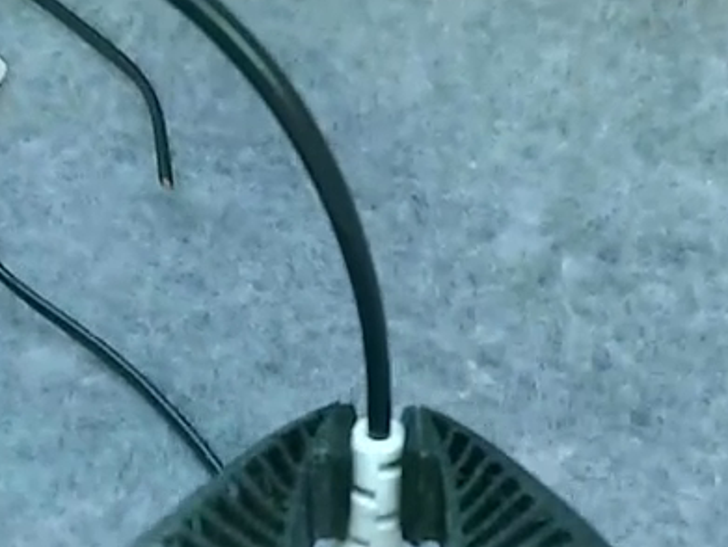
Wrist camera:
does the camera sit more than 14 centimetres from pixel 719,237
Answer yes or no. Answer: yes
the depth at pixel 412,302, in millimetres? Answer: 213 millimetres
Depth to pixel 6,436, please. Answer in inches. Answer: 9.8 inches
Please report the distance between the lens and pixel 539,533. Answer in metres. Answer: 0.099 metres
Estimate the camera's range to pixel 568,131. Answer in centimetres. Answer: 20.6 centimetres
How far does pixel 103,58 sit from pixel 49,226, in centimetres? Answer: 5.2 centimetres
